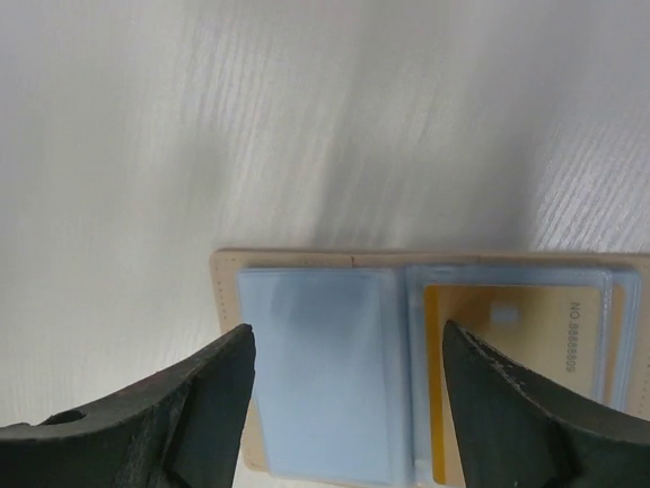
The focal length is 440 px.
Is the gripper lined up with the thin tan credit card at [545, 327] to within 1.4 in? no
